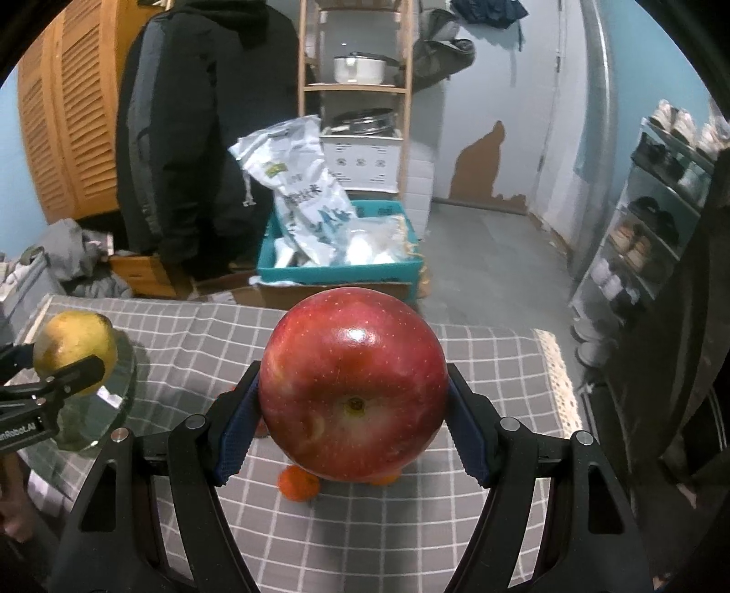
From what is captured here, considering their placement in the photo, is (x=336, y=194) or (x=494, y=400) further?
(x=336, y=194)

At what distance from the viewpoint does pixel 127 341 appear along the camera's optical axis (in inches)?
13.43

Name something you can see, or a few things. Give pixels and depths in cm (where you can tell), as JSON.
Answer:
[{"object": "large red apple", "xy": [353, 388], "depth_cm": 8.1}, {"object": "pear", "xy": [75, 351]}]

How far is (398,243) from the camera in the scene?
59.4 centimetres

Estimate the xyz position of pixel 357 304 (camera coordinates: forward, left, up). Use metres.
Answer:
(0.091, -0.001, -0.003)

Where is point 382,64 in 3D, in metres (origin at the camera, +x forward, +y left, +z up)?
(0.594, -0.082, 0.652)

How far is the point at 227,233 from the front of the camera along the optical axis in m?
0.70

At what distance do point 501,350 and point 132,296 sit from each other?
1.24 meters

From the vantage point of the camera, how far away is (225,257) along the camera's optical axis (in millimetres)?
923

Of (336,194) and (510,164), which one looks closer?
(336,194)

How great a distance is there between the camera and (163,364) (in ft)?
1.16

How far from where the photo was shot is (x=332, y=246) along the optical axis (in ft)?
2.05

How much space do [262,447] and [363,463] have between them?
0.914ft

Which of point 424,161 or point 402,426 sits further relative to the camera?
point 424,161

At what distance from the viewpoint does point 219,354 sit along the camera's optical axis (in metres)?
0.38

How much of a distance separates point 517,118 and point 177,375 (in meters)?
1.84

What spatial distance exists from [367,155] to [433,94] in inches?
18.35

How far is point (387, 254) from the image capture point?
0.60 metres
